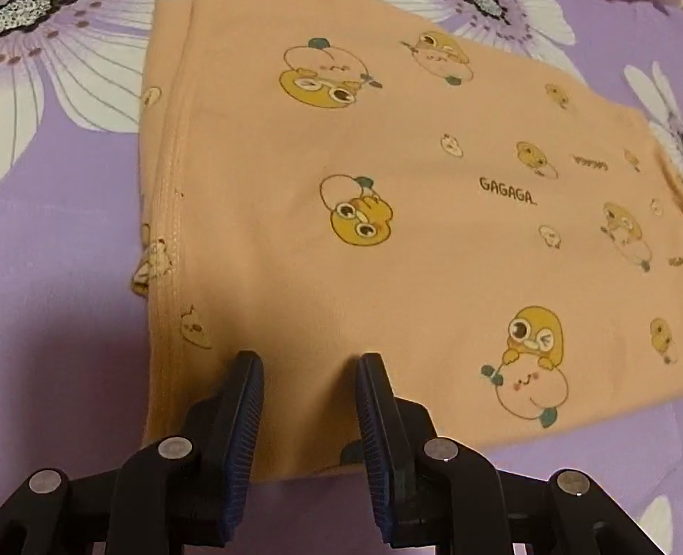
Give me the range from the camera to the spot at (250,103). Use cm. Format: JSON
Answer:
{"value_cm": 15.7}
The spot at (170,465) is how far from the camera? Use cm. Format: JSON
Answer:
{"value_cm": 7.1}
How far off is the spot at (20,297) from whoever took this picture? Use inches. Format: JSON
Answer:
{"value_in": 4.3}
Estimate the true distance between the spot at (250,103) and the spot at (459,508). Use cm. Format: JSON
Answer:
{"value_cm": 14.9}
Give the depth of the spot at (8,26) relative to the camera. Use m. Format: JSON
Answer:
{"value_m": 0.145}
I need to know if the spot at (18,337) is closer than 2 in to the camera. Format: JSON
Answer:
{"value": false}
